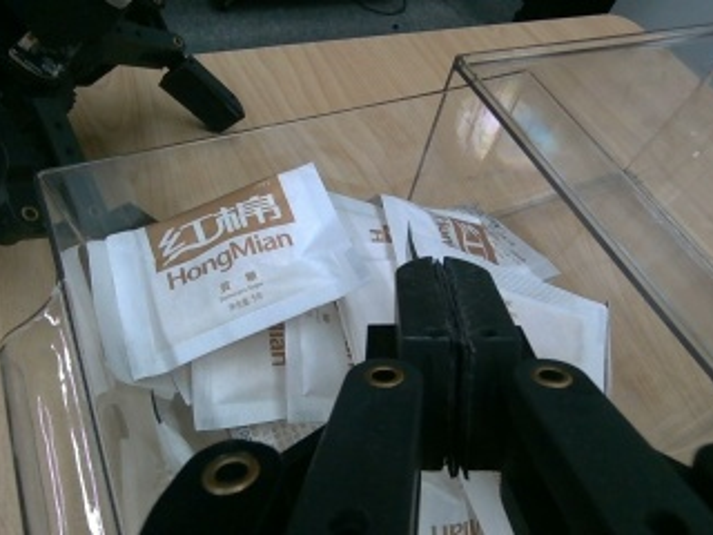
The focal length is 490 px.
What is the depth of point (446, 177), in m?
0.205
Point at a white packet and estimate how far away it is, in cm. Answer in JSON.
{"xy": [223, 270], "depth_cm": 13.7}
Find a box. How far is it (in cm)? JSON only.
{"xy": [660, 150], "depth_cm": 30.9}
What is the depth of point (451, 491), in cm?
12.4
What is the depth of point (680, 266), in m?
0.284
